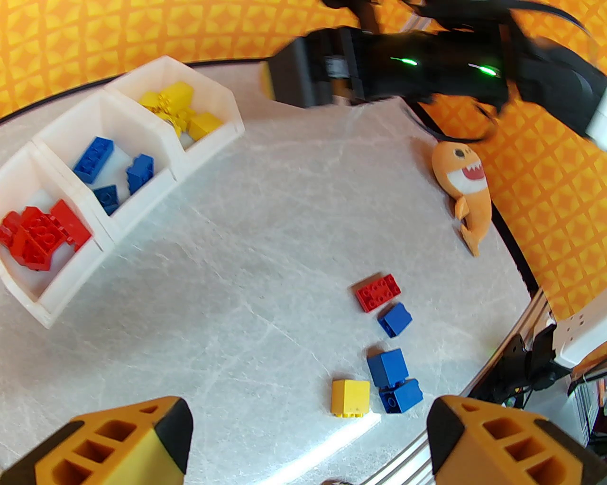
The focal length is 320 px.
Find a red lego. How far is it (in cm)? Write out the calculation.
Location: (384, 288)
Edge pixels: (372, 282), (383, 303)
Size in the image = √((383 - 372)² + (303 - 282)²) = 24 px
True size ≈ 3.0 cm
Depth = focal length · true size / size in the image = 320 · 3.0 / 24 = 40.0 cm
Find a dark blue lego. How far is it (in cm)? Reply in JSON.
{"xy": [96, 155], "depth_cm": 33.0}
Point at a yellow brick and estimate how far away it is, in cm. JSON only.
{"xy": [351, 394], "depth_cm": 31.5}
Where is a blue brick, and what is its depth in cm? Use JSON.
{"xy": [389, 367], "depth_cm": 34.2}
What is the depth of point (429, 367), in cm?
40.1
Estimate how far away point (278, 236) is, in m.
0.402
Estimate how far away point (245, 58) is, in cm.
56.7
